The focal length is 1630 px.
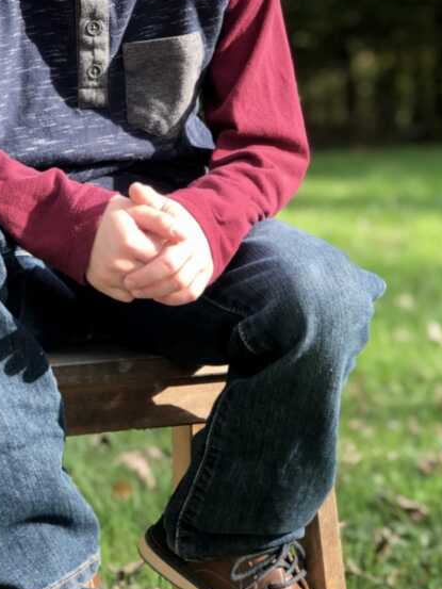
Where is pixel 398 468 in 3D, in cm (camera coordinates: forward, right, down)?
(455, 49, 47)

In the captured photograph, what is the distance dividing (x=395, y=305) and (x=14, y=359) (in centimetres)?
481

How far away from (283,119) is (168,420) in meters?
0.49

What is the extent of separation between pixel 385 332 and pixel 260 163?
3914 mm

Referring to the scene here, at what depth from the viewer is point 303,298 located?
2.20 m

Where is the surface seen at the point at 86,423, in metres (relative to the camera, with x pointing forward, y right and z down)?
(2.29, -0.19, 0.18)

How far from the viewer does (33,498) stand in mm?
2067

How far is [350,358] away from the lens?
7.44 feet

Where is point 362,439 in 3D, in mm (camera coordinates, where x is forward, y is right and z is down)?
(4805, 410, 418)

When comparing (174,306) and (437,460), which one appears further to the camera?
(437,460)

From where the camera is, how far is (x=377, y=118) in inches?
787

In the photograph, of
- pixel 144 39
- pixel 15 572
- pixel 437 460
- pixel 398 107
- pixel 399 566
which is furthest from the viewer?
pixel 398 107

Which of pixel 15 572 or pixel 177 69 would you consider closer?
pixel 15 572

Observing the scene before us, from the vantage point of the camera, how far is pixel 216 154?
2.45m

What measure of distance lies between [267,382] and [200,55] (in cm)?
53

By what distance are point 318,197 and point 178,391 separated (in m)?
8.96

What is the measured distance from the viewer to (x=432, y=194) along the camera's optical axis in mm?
11634

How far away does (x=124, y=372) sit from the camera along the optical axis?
2.27m

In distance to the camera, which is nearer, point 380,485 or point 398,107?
point 380,485

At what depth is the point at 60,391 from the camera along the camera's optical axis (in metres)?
2.22

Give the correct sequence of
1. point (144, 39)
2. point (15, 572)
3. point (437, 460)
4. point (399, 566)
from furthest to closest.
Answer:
point (437, 460) > point (399, 566) > point (144, 39) > point (15, 572)

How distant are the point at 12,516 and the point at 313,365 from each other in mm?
451

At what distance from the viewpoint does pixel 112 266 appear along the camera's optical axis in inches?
84.1
